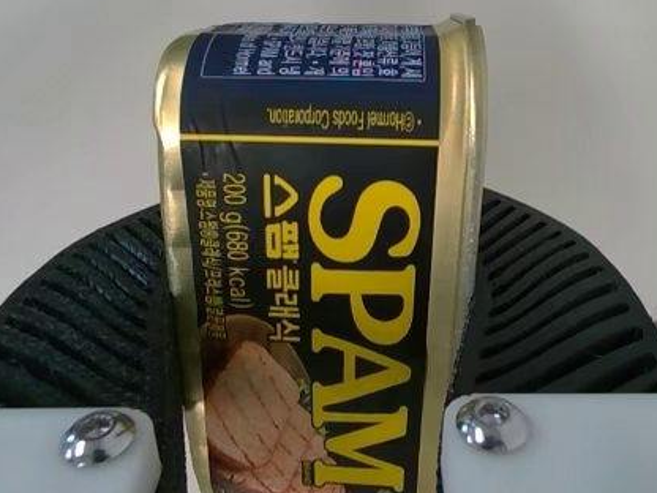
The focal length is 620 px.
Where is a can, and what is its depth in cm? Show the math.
Location: (322, 143)
Edges: (165, 256), (473, 263)
Size in pixels = √((473 - 165)² + (263 - 256)²) = 308 px
Physical size ≈ 4.5 cm
Depth = focal length · physical size / size in pixels = 620 · 4.5 / 308 = 9.1 cm
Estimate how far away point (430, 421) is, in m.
0.098
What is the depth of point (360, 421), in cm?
9.9
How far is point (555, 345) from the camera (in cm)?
8.2
